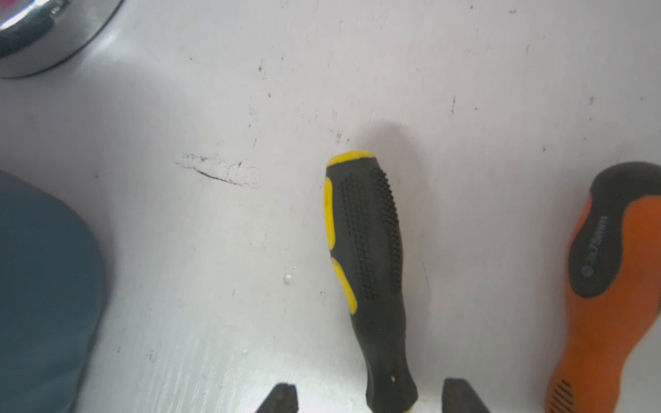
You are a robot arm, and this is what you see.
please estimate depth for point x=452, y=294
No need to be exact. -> approx. 12 cm
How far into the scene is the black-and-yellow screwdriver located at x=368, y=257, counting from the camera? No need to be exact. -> approx. 11 cm
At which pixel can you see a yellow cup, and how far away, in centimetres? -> no yellow cup in view
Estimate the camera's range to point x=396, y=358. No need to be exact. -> approx. 11 cm
